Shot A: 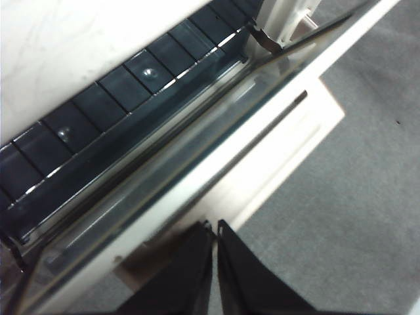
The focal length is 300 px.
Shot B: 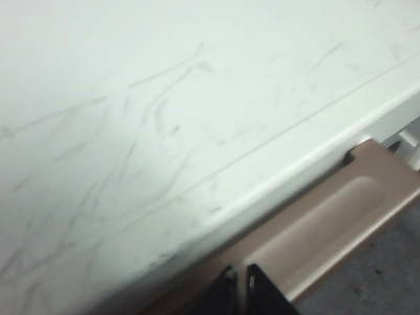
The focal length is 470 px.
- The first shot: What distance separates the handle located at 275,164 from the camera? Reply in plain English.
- Estimated at 12.3 cm.
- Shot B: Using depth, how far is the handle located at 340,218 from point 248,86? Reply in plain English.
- Straight line: 5.4 cm.
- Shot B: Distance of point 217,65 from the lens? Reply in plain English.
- The depth is 16.6 cm.
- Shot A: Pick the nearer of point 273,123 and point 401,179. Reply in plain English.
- Point 273,123, it seems.
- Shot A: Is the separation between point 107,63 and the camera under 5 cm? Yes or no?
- No.
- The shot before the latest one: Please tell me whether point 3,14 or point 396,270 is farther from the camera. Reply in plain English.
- The farther one is point 396,270.
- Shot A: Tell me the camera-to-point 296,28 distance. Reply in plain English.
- The camera is 28.8 cm from point 296,28.
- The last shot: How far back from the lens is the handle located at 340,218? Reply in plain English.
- I'd estimate 14.8 cm.
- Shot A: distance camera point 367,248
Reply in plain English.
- 32.2 cm or so.
